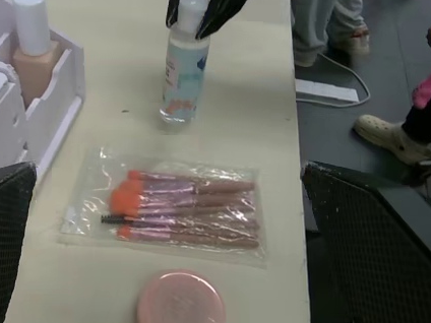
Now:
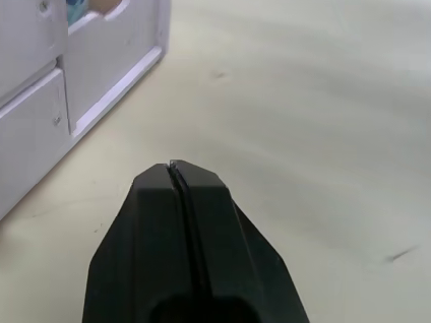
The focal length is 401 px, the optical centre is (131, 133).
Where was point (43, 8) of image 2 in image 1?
[14, 121]
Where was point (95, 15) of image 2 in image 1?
[38, 100]
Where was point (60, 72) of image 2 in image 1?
[26, 151]
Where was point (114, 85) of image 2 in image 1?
[54, 136]
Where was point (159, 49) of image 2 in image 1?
[79, 99]
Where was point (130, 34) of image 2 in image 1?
[60, 99]
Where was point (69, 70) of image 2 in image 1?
[29, 144]
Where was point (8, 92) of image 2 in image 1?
hidden
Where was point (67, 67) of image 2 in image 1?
[28, 144]
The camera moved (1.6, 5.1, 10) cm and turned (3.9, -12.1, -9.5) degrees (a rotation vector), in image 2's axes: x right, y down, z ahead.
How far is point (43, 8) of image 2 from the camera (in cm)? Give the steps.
Same point in image 1: (14, 121)
Lens distortion: small
Corrected for the turn = (14, 121) rotated by (-3.9, 12.1, 9.5) degrees = (103, 137)
Shift in y = 137 - 8 = 129 px
Pixels from centre = 137 - 133 = 4 px
Depth = (focal length * move down - pixels from centre * move ahead) / shift = (401 * 5.1 - 4 * 10) / 129 = (2045.1 - 40) / 129 = 2005.1 / 129 = 15.5 cm
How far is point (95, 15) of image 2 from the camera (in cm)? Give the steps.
Same point in image 1: (38, 100)
Lens distortion: small
Corrected for the turn = (38, 100) rotated by (-3.9, 12.1, 9.5) degrees = (128, 120)
Shift in y = 120 - 15 = 105 px
Pixels from centre = 120 - 133 = -13 px
Depth = (focal length * move down - pixels from centre * move ahead) / shift = (401 * 5.1 - (-13) * 10) / 105 = (2045.1 - (-130)) / 105 = 2175.1 / 105 = 20.7 cm
